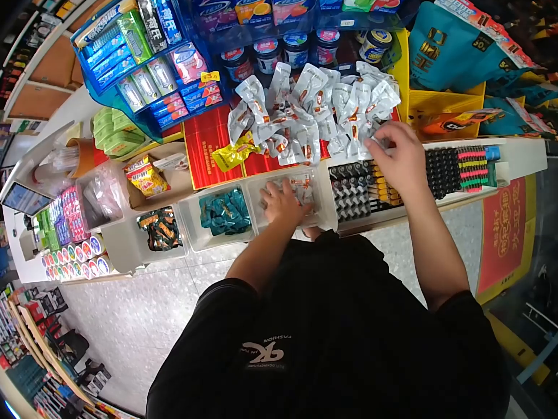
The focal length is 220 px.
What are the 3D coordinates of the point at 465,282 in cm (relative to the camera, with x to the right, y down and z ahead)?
(31.9, 12.2, 26.4)

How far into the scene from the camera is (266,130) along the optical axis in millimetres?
368

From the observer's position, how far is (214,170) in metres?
0.410

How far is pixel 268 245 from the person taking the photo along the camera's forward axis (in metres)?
0.410

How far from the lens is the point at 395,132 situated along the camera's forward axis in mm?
306

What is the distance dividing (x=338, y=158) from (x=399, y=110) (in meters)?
0.177

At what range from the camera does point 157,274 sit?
141.3 centimetres

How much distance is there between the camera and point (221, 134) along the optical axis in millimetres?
395

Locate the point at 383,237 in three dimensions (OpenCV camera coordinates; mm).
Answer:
(684, 182, 1332)

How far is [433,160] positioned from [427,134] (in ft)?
0.371

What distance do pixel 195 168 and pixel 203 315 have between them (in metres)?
0.277

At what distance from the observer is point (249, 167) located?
16.06 inches

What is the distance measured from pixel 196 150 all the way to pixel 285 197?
25.7 centimetres

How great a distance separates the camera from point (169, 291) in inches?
57.82

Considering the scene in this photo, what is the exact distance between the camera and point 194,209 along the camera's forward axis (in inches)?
26.67

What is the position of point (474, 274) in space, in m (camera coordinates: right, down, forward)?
(1.672, 0.543, 1.282)

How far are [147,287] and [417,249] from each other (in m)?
1.765
